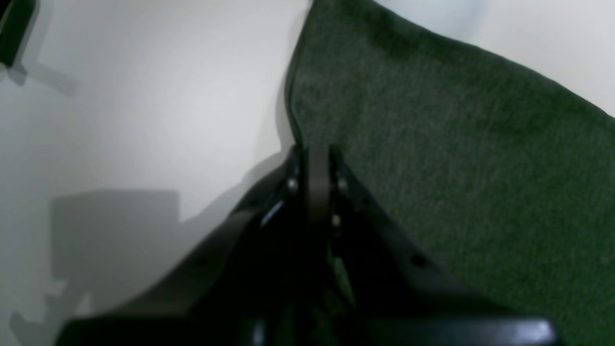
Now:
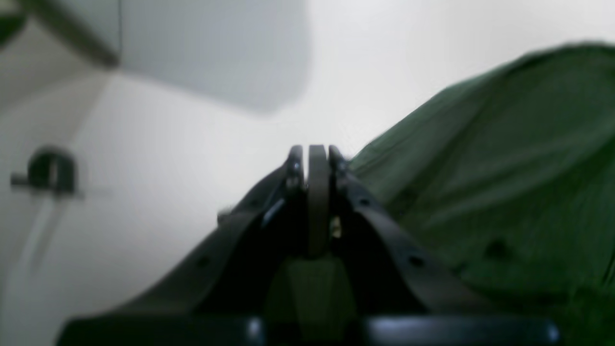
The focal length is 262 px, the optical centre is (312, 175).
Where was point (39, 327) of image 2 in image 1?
out of view
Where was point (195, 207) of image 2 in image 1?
[217, 167]
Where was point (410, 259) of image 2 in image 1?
on the gripper
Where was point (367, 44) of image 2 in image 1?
[564, 28]
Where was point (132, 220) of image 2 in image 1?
[91, 143]
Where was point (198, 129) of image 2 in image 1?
[268, 35]
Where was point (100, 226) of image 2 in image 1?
[24, 129]
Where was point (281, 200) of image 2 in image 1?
on the gripper
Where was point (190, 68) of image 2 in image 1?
out of view
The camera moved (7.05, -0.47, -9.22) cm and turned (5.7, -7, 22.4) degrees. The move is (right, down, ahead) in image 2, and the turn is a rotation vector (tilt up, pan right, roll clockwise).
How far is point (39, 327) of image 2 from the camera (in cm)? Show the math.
Match in image 1: out of view, so can't triangulate
Depth ≈ 19.8 cm
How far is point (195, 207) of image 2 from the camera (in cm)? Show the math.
Match in image 1: (217, 167)
Lens distortion: small
Without the rotation = (217, 167) rotated by (-5.7, 7, -22.4) degrees = (259, 222)
Disparity in x = 259 − 195 = 64 px
Pixels from centre = 259 − 312 = -53 px
Depth = (focal length × move right − pixels from centre × move ahead) / disparity = (262 × 7.05 − (-53) × (-9.22)) / 64 = (1847.1 − 488.66) / 64 = 1358.44 / 64 = 21.2 cm
